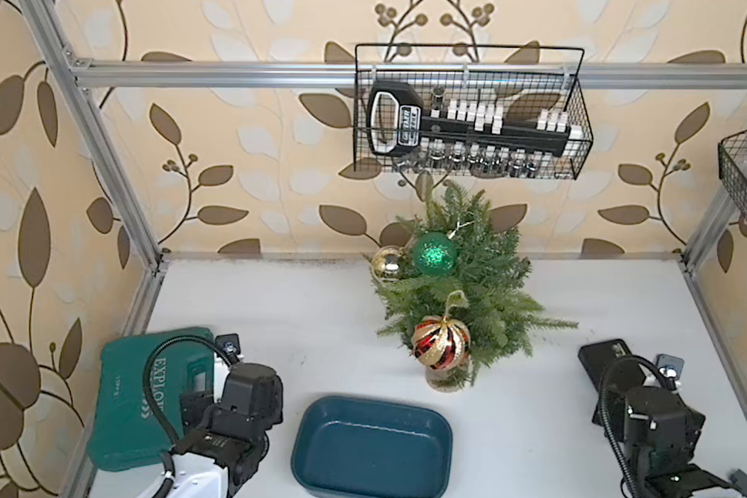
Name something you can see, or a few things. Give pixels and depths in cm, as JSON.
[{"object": "green glitter ball ornament", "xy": [435, 254], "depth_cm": 71.8}, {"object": "gold shiny ball ornament", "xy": [388, 264], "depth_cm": 79.9}, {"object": "socket set black holder", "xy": [397, 123], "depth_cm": 86.8}]
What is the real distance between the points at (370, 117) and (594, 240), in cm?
63.4
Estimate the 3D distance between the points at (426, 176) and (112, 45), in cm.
58.2
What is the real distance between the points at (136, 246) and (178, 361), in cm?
35.4
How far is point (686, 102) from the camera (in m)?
0.995
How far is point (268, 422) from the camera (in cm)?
81.5
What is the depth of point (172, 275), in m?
1.218
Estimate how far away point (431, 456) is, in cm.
94.3
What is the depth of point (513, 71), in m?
0.920
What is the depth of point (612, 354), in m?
1.048
